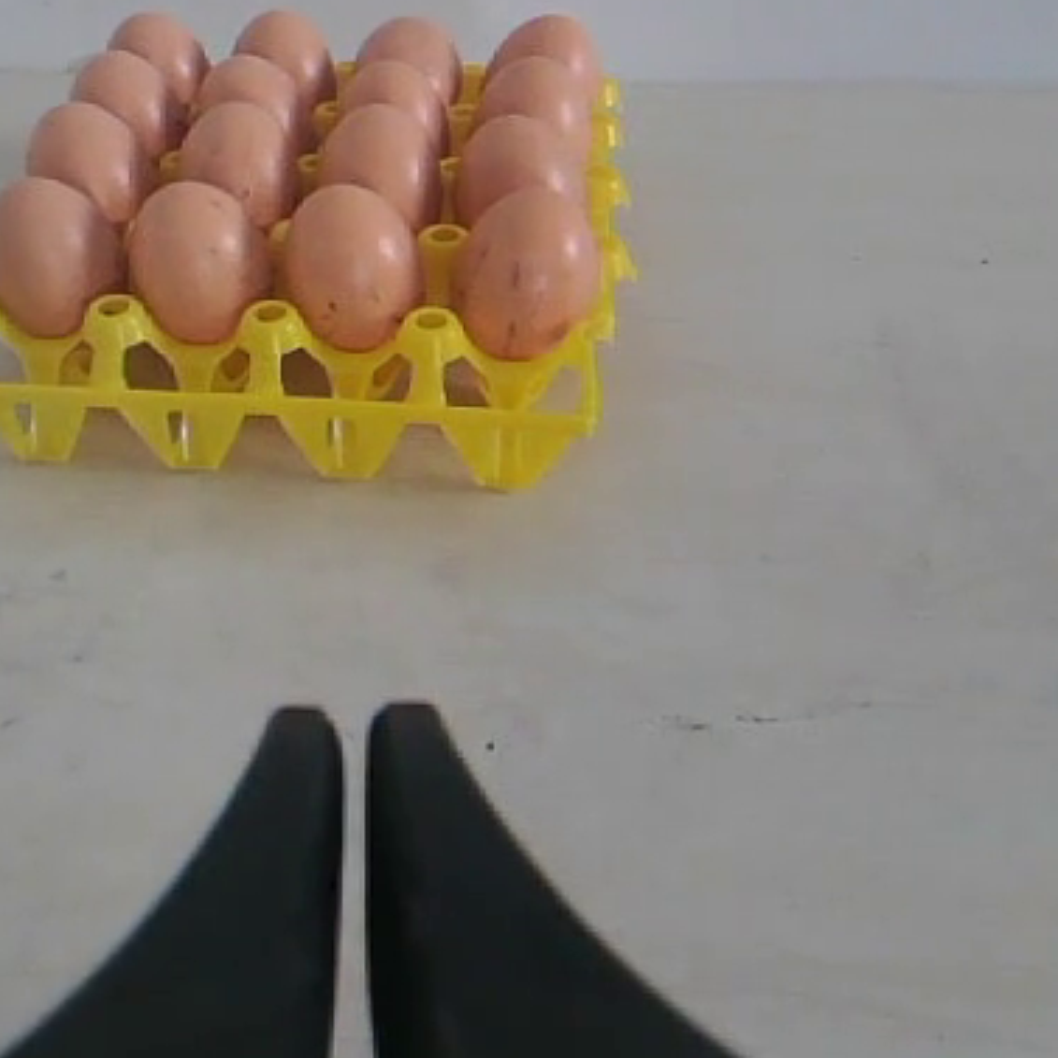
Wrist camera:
Query: I want a half-size crop that includes the smooth brown egg seen at column 352, row 248. Which half do I discard, right or left?
Result: right
Query: Which border of the frame, left or right, lies nearest the smooth brown egg seen at column 352, row 248?
Result: left
